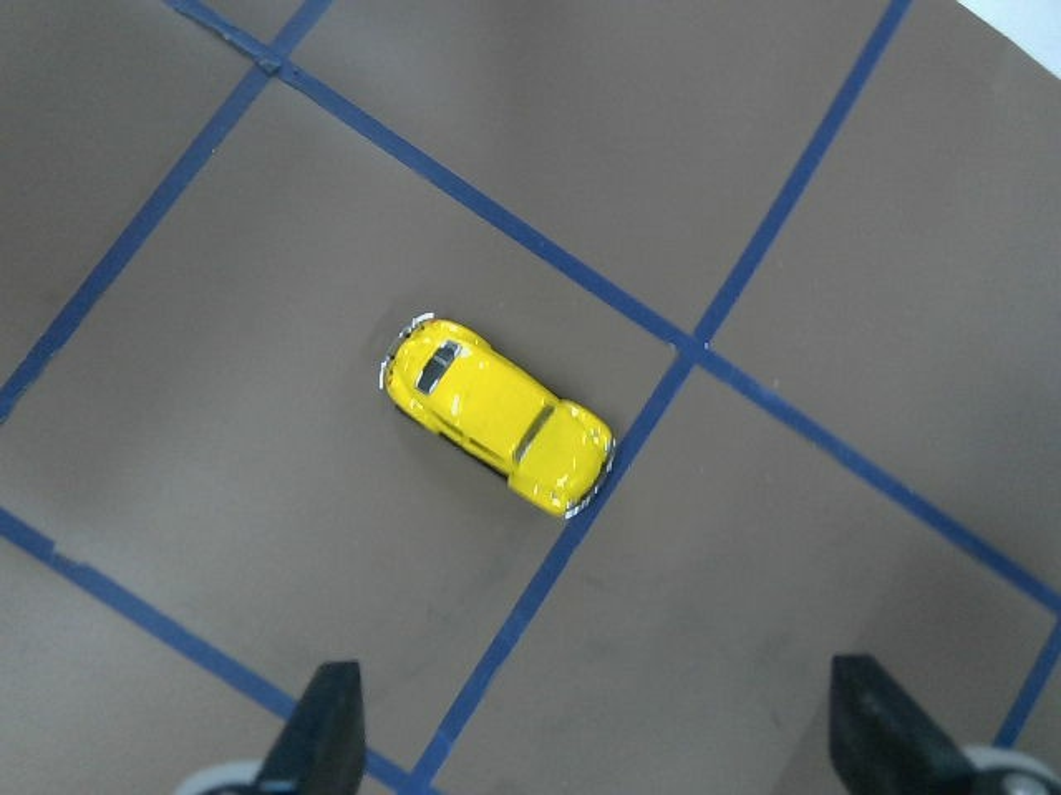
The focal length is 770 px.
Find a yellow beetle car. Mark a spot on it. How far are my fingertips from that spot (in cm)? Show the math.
Where the fingertips would meet: pixel (590, 674), depth ≈ 16.0 cm
Yellow beetle car: pixel (443, 373), depth ≈ 32.7 cm
Ahead = object depth - fingertip depth = 32.7 - 16.0 = 16.7 cm
Right of the fingertips ≈ -5.0 cm
Down from the fingertips ≈ -6.8 cm
Total distance = √(ahead² + right² + down²) = √(16.7² + (-5.0)² + (-6.8)²) = 18.7 cm
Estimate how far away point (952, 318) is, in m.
0.39
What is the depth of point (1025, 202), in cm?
40.2
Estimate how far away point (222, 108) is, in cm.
36.0
